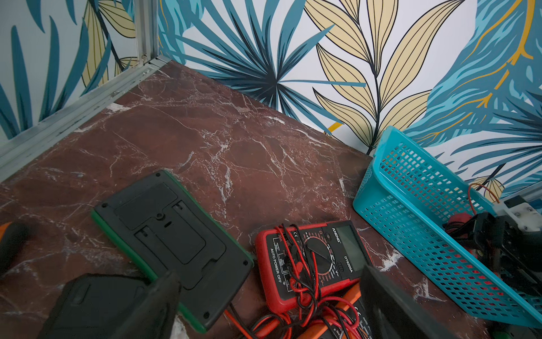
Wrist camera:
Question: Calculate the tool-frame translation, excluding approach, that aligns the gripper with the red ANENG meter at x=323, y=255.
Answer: It's 7.5 cm to the right and 13.3 cm down in the gripper's frame.

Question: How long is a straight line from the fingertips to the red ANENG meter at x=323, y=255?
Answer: Something like 19.7 cm.

